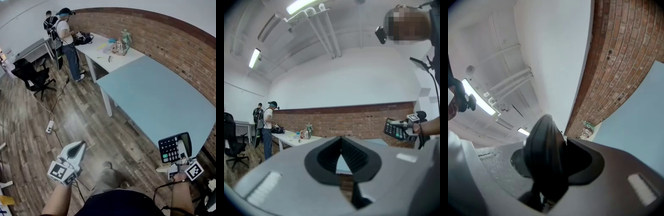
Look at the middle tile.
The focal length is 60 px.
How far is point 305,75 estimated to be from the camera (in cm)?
167.6

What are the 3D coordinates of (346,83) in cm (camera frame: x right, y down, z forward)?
(27.7, -48.7, 120.6)

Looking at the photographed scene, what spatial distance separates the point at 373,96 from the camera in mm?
984

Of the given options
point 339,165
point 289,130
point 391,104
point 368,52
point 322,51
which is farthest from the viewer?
point 289,130

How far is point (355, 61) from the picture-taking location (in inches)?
47.80

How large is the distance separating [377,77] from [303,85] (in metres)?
1.739

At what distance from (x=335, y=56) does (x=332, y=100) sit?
1.197 metres

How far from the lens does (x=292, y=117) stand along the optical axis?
178.8 cm

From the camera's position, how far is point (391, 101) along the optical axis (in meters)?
0.853

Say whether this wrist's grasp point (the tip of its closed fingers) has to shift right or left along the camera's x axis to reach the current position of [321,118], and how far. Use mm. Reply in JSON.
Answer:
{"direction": "left", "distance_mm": 252}

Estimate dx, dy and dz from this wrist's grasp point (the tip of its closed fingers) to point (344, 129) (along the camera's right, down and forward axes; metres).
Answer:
(0.211, 0.372, 1.102)

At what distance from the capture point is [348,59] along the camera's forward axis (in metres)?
1.288

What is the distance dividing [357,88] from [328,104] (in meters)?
0.639

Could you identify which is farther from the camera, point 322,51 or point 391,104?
point 322,51

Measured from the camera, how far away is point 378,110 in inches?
40.63

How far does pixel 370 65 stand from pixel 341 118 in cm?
131.8

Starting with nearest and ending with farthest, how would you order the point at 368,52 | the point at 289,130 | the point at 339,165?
the point at 339,165, the point at 368,52, the point at 289,130

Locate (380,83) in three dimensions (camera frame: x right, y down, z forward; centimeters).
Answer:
(90.2, -46.6, 96.0)

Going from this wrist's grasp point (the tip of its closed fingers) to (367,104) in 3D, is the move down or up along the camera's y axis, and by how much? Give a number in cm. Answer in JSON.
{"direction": "up", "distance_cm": 11.0}

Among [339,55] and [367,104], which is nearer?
[367,104]

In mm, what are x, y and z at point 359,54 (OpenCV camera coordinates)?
(660, -1349, 1207)

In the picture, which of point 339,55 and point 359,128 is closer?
point 359,128

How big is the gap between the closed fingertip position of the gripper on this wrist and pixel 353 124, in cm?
115.4

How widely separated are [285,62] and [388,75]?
10.135ft

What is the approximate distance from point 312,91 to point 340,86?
2.189 ft

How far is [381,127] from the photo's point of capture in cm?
96.6

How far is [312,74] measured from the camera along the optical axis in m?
1.586
